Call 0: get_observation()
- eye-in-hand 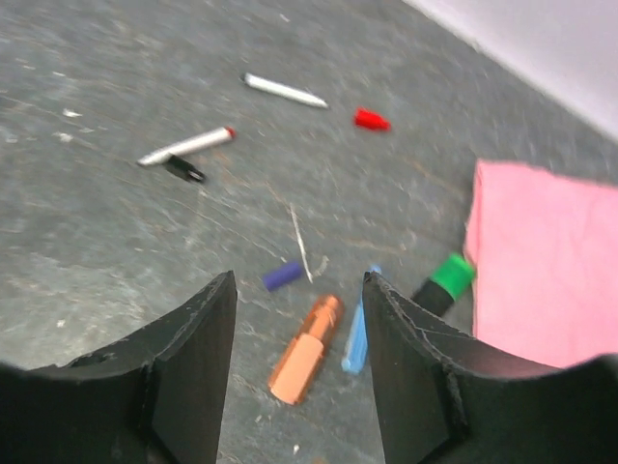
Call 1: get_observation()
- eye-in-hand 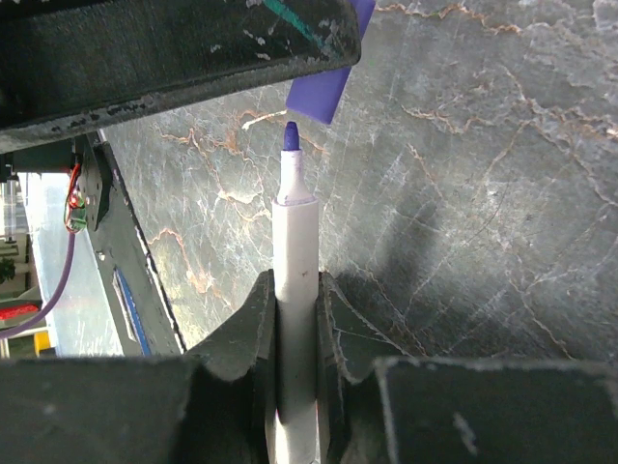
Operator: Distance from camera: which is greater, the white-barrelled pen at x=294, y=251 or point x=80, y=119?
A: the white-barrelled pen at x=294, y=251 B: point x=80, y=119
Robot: A
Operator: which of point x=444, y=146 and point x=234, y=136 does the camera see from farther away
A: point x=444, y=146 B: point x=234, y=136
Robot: B
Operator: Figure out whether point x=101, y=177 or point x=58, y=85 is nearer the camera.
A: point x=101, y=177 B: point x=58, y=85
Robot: B
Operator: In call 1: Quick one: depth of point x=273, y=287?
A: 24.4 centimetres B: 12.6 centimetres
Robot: B
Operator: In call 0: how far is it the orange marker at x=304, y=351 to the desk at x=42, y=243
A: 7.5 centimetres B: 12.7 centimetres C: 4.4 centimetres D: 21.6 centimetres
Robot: D
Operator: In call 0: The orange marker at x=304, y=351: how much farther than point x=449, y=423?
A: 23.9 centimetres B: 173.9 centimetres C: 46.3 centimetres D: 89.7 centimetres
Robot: A
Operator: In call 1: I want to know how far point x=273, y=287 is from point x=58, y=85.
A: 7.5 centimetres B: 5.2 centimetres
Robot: A
